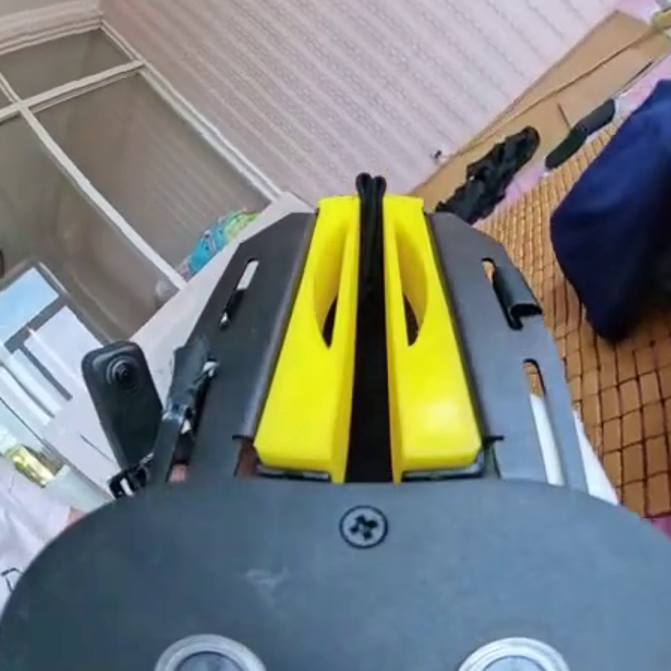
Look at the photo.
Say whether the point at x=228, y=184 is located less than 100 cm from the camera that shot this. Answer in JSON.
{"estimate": false}
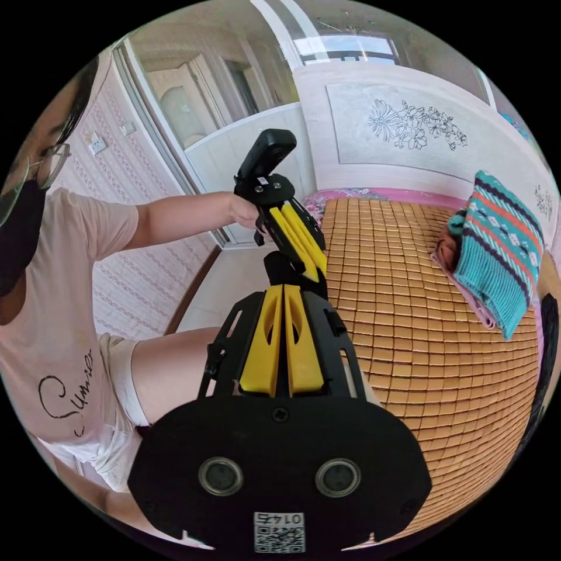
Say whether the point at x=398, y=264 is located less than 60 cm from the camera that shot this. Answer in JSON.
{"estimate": true}
